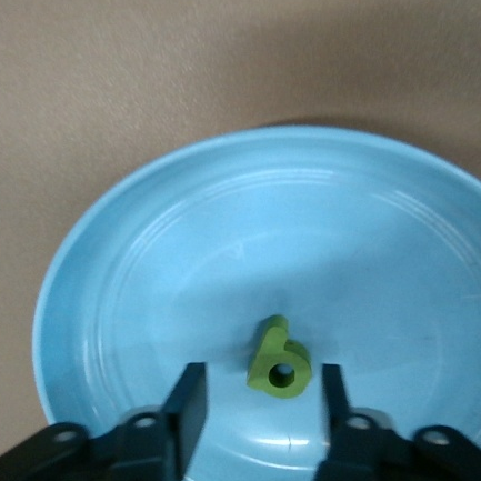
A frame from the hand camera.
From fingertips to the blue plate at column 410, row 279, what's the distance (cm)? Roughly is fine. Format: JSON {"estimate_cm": 7}
